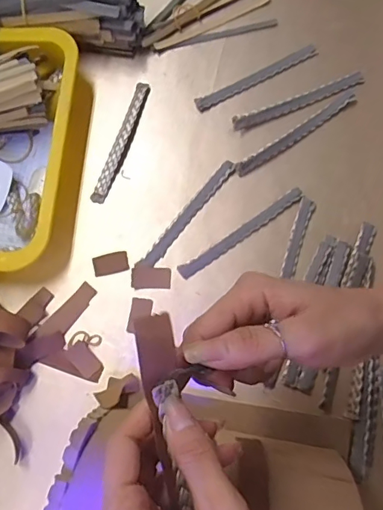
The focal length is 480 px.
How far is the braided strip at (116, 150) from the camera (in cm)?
49.2
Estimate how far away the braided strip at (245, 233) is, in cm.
45.8
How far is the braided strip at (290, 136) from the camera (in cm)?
48.1
